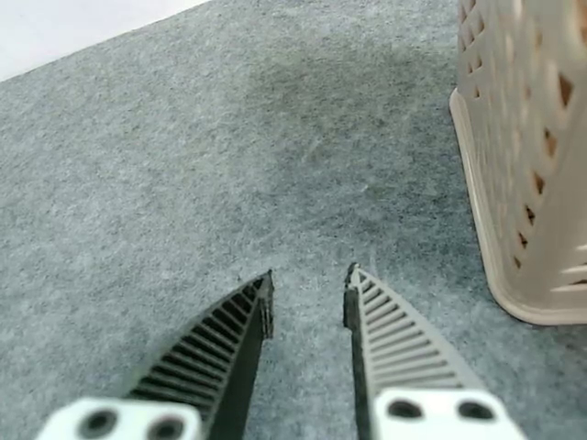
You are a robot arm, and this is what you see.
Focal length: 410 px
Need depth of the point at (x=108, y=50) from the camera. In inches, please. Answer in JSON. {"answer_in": 14.9}
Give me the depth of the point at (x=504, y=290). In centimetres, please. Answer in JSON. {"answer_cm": 16.4}
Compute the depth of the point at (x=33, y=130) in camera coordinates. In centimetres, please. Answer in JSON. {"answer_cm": 34.1}
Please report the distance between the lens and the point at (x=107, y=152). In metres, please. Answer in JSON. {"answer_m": 0.296}
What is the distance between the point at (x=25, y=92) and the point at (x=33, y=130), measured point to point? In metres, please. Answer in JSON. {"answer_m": 0.068}
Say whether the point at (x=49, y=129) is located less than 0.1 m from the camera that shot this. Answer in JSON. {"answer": false}
